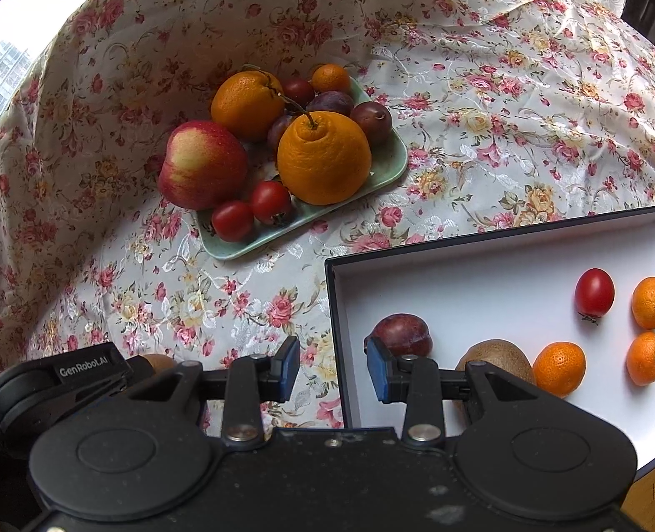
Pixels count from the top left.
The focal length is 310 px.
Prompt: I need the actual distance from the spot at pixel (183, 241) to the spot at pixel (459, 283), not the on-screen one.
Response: 9.0 inches

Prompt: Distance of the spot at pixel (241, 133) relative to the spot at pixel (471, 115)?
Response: 7.6 inches

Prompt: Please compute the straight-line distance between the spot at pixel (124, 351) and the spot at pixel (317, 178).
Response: 9.4 inches

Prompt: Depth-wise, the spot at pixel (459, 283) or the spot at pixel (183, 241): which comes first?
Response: The spot at pixel (459, 283)

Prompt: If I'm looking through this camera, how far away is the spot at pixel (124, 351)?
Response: 9.6 inches

